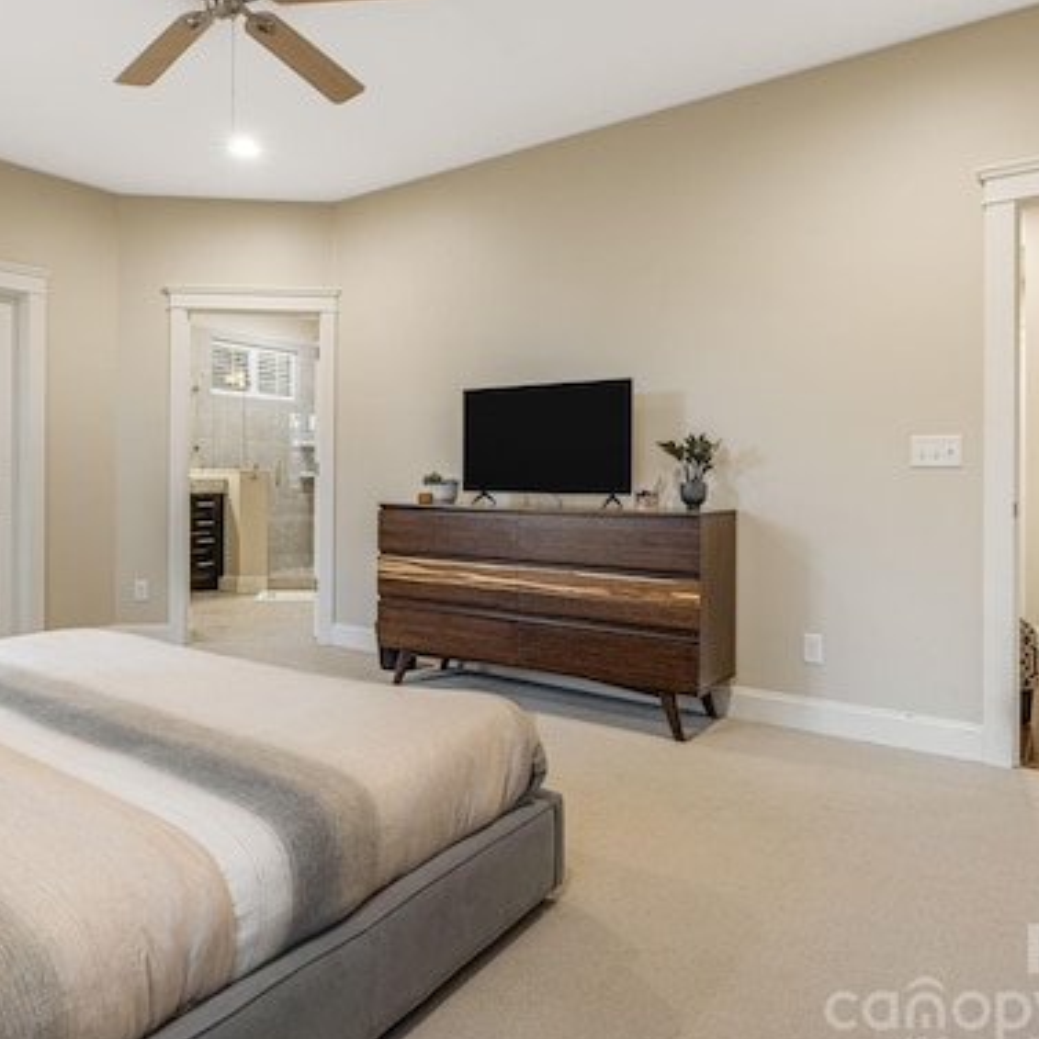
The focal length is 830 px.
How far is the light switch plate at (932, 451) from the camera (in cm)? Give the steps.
Edges: (909, 451), (962, 451)
Actual size ≈ 20.5 cm
Size in pixels = 962 - 909 = 53 px
Depth = focal length * actual size / size in pixels = 830 * 20.5 / 53 = 321.0 cm
